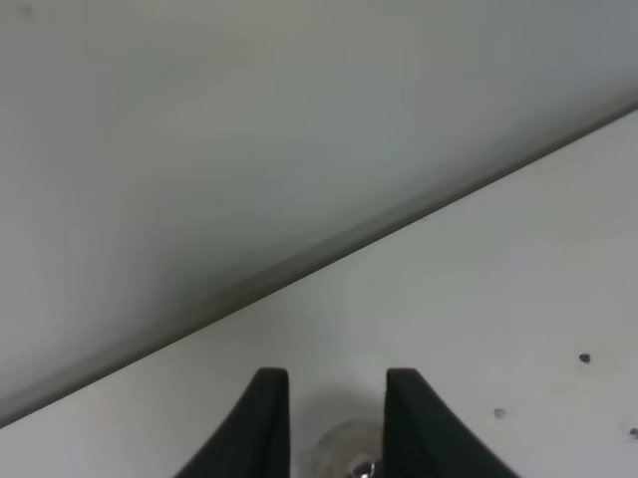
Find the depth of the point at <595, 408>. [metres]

roughly 0.505m

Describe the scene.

Two dark gripper fingers reach in from the bottom edge, with a rounded, shiny greyish object partly visible between them. Behind them is a pale, flat surface with a few small dark specks on the right. A shadowy grey band runs diagonally across the view, with a smooth, blurry grey area above it.

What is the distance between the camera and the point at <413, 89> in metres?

roughly 0.539m

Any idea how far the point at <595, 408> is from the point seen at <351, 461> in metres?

roughly 0.206m

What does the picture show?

A close-up from a gripper camera shows two dark fingers around a rounded, shiny object, against plain pale grey surfaces.

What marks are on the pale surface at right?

It has a few small dark specks.

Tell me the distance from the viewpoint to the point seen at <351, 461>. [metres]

roughly 0.501m

